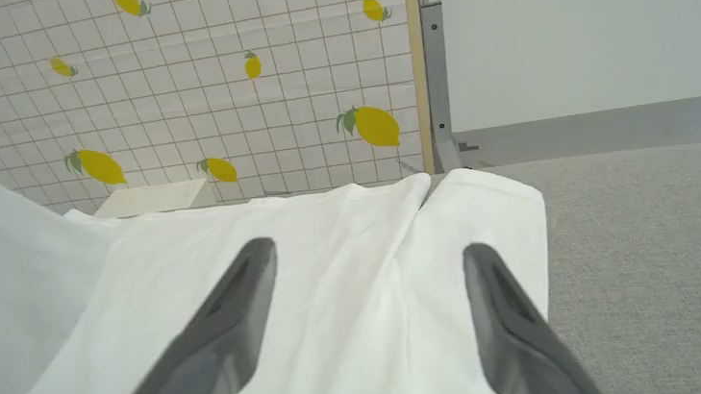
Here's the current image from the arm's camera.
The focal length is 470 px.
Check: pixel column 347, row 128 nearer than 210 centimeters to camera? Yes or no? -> Yes.
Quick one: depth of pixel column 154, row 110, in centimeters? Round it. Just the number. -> 94
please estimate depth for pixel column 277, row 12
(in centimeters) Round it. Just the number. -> 83
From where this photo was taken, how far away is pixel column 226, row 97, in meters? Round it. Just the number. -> 0.92
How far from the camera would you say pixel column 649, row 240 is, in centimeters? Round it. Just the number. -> 31
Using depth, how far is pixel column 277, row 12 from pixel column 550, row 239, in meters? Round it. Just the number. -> 0.67
